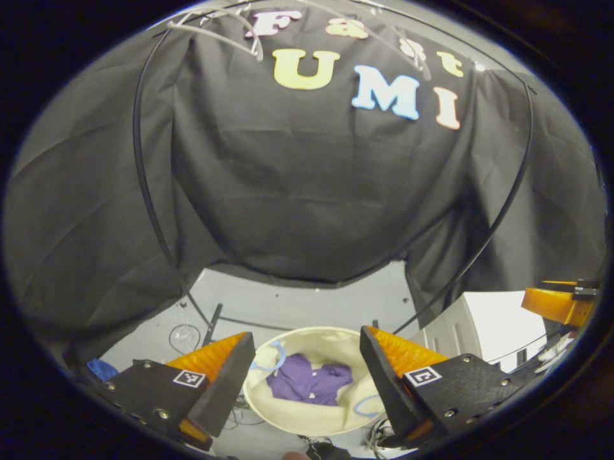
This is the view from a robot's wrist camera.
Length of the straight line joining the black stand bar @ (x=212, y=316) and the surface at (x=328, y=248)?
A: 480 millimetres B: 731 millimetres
B
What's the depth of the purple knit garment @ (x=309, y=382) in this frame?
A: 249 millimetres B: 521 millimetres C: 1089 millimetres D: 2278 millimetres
B
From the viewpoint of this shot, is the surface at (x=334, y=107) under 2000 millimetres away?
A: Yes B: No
A
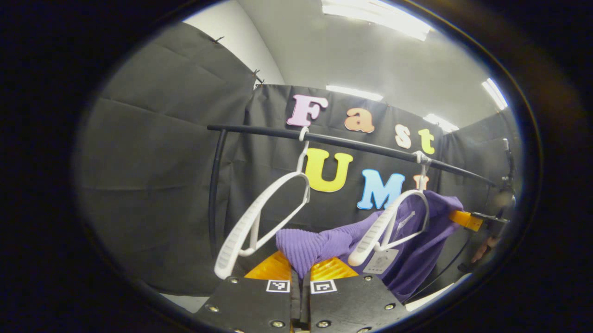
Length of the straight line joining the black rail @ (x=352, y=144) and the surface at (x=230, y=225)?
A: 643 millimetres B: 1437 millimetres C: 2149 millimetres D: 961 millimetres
D
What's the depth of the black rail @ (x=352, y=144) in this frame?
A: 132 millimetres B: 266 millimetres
B
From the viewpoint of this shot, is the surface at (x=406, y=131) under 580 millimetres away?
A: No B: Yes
A
